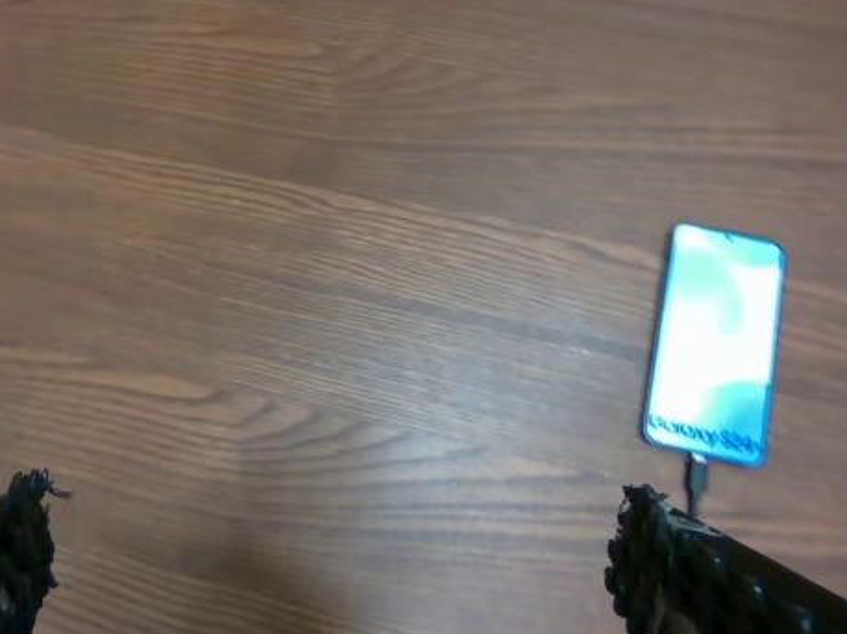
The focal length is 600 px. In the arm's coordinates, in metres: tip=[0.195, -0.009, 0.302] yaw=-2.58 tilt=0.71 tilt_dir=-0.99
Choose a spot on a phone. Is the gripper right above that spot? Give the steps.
Phone: at (711, 385)
Spot straight below the gripper: (345, 483)
Error right in the picture ≈ 0.242 m
Error up in the picture ≈ 0.064 m
Picture right, in the arm's axes = (cos(yaw), sin(yaw)) = (cos(-2.58), sin(-2.58)) = (-0.846, -0.533)
Picture up, in the arm's axes = (-sin(yaw), cos(yaw)) = (0.533, -0.846)
Move = error right × picture right + error up × picture up = 0.242 × (-0.846, -0.533) + 0.064 × (0.533, -0.846) = (-0.171, -0.183) m
New position = tip + move = (0.195, -0.009) + (-0.171, -0.183) = (0.024, -0.192) m
Distance to move = √((-0.171)² + (-0.183)²) = 0.250 m
Lined up (within 0.02 m)? 0.250 ≥ 0.02, so no
